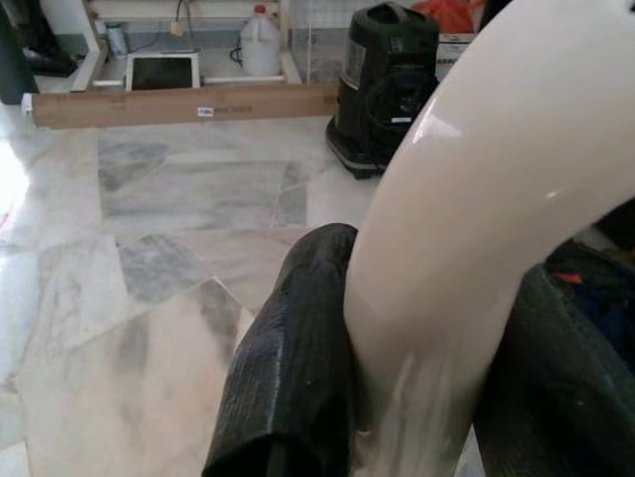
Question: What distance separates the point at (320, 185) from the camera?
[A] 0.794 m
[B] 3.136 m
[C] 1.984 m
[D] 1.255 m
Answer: D

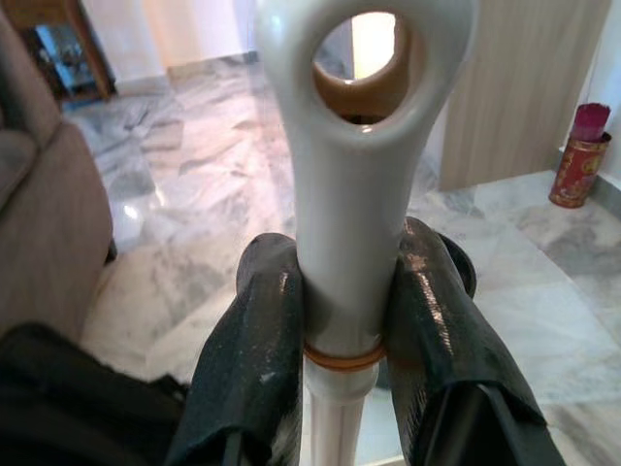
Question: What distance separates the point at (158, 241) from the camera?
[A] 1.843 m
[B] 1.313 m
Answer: B

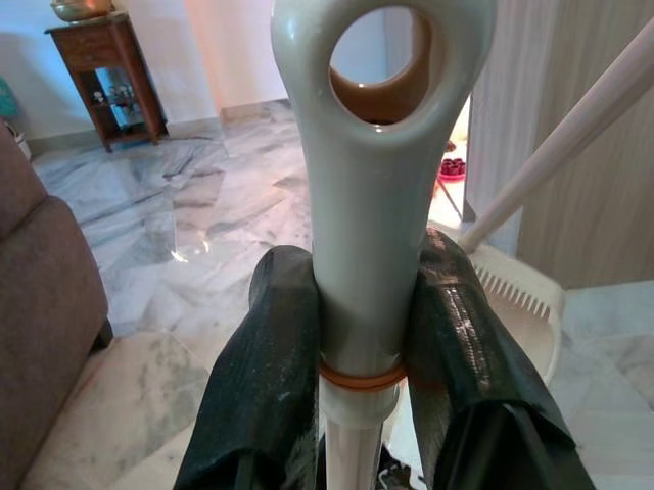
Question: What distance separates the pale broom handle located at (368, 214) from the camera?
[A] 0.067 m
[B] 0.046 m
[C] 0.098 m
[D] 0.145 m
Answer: A

